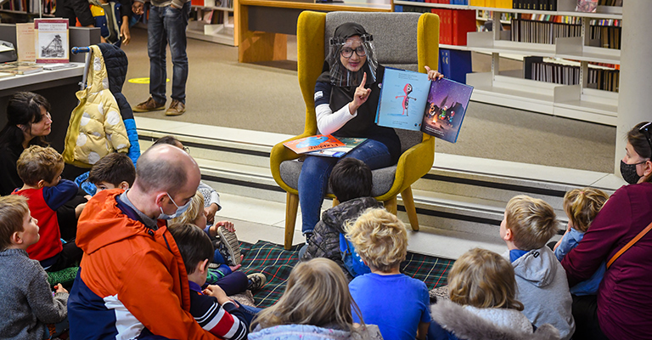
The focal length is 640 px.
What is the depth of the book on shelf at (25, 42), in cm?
401.2
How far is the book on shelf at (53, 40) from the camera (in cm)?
393.4
